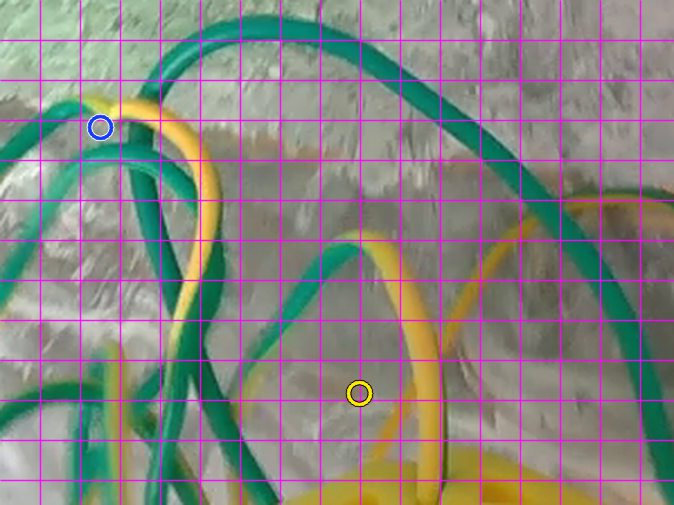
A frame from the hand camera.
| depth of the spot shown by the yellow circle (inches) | 5.3 |
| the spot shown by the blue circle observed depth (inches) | 6.7 |
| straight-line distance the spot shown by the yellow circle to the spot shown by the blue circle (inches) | 2.9 |
